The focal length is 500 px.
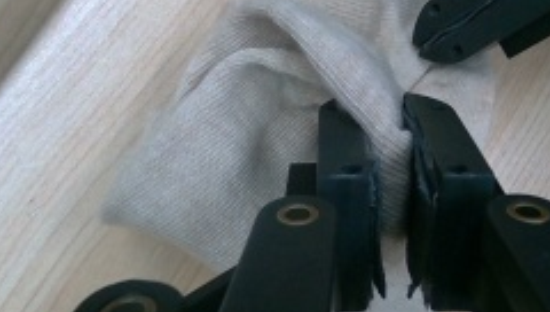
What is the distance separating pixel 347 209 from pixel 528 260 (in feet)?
0.09

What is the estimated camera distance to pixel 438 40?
0.365 feet

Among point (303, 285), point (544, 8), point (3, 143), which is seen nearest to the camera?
point (303, 285)

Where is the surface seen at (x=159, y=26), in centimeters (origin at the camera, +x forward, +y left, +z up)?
(13.5, 3.0, 3.4)

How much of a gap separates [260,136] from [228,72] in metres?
0.01

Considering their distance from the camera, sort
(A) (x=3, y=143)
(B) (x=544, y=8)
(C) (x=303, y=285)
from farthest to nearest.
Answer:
(A) (x=3, y=143) > (B) (x=544, y=8) > (C) (x=303, y=285)

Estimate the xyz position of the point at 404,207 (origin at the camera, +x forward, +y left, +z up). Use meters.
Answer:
(0.093, -0.025, -0.010)

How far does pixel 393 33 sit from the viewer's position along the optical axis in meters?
0.11

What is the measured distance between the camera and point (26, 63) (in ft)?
0.43

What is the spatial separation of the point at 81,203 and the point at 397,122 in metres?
0.08

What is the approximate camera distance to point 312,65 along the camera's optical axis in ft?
0.29

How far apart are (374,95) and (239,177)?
0.03 metres

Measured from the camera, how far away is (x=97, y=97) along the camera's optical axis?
0.13 m

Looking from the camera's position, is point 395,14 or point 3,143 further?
point 3,143

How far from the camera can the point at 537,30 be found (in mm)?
109

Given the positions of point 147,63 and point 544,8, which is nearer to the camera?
point 544,8

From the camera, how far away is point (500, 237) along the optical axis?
63 millimetres

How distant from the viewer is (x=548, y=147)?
146mm

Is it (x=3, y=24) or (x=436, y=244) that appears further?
(x=3, y=24)

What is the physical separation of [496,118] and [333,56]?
80mm

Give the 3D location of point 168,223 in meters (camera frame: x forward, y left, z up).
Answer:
(0.098, 0.020, -0.013)

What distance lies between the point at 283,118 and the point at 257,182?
0.01m

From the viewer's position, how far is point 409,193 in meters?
0.09
